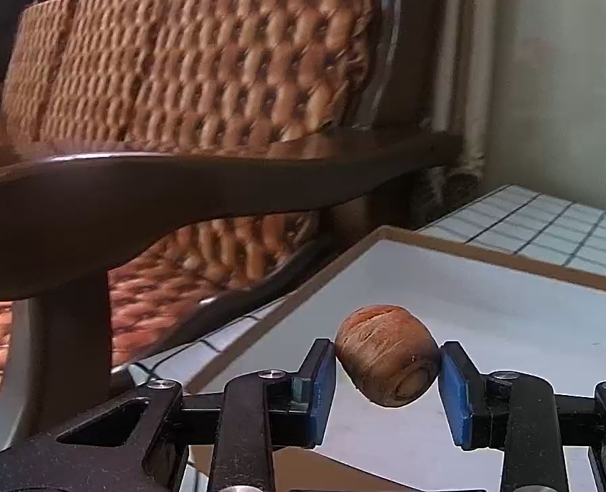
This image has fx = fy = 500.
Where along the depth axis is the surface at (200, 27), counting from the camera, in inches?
About 30.4 in

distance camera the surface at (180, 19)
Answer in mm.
About 822 mm

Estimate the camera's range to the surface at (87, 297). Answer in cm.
About 32.9 cm

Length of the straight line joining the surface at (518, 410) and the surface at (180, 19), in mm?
About 896 mm

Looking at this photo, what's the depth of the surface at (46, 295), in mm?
About 305 mm

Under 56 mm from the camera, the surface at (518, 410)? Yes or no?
No

